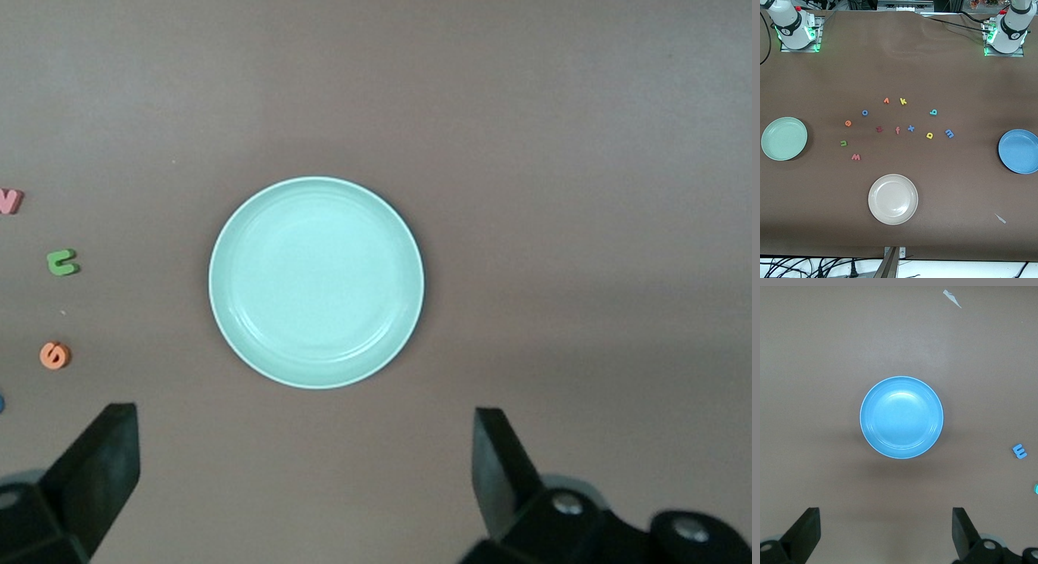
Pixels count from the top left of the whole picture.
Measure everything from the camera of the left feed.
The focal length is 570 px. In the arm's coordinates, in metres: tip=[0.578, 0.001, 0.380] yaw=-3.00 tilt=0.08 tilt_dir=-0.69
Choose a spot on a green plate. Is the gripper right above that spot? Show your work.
Green plate: at (317, 282)
Where the gripper would land: (353, 251)
Error right in the image ≈ -0.035 m
Error up in the image ≈ -0.028 m
Image right, in the arm's axes = (cos(yaw), sin(yaw)) = (cos(-3.00), sin(-3.00)) = (-0.990, -0.141)
Image up, in the arm's axes = (-sin(yaw), cos(yaw)) = (0.141, -0.990)
Move = error right × image right + error up × image up = -0.035 × (-0.990, -0.141) + (-0.028) × (0.141, -0.990) = (0.031, 0.033) m
Target = tip + move = (0.578, 0.001) + (0.031, 0.033) = (0.609, 0.034) m
Length of the move = √(0.031² + 0.033²) = 0.045 m
Lined up (within 0.02 m)? 0.045 ≥ 0.02, so no
